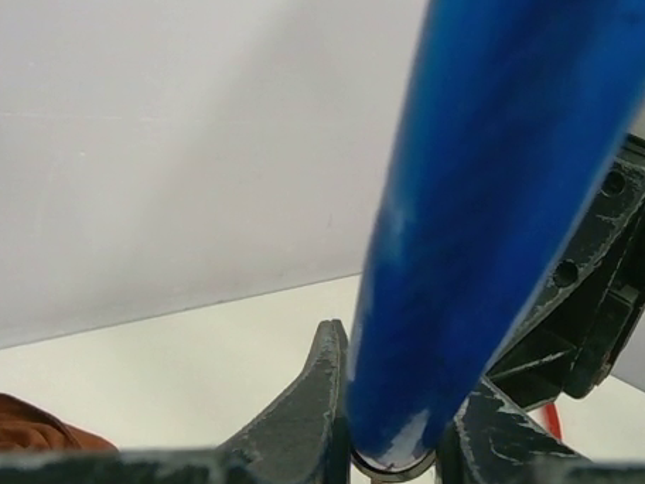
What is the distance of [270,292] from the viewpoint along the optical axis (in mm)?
933

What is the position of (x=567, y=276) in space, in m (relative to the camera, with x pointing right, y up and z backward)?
(0.080, -0.011, -0.192)

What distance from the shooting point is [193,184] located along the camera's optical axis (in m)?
0.79

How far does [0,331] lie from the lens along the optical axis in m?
0.70

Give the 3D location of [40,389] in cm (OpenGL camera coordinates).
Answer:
(-26.5, -14.1, -61.7)

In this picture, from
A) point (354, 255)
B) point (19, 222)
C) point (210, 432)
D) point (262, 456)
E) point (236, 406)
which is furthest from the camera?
point (354, 255)

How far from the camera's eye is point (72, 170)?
69.2 centimetres

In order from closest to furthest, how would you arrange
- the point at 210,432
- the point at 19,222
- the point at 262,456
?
the point at 262,456 → the point at 210,432 → the point at 19,222

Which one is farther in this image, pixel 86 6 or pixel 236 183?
pixel 236 183

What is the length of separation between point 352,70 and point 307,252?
0.916 ft

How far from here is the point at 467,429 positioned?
0.08 metres

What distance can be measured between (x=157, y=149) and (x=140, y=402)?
0.29 metres

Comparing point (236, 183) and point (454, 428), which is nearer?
point (454, 428)

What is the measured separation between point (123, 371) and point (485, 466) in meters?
0.64

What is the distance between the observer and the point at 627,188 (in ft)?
0.59

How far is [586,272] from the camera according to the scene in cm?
18.9

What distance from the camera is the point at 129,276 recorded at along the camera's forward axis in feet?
2.55

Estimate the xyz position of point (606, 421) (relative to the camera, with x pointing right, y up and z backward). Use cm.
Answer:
(33.0, -20.9, -66.8)

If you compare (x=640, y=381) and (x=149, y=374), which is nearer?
(x=149, y=374)

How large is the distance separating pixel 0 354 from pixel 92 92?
11.17 inches

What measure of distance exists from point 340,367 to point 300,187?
0.80 meters

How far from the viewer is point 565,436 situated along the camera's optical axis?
2.071 ft
